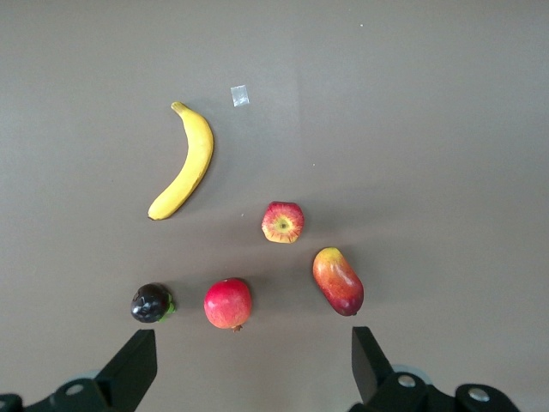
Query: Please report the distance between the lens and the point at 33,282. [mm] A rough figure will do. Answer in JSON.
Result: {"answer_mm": 577}
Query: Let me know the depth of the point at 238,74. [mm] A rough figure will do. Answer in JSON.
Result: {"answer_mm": 515}
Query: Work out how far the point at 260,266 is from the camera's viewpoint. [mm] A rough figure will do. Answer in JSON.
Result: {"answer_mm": 575}
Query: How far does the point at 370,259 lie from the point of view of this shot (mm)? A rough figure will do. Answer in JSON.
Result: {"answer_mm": 573}
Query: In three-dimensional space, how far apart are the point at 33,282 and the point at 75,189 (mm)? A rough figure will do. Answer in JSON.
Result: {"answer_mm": 188}
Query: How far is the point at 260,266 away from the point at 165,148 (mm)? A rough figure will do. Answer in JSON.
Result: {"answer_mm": 251}
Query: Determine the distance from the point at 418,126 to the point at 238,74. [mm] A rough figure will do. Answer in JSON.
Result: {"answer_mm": 296}
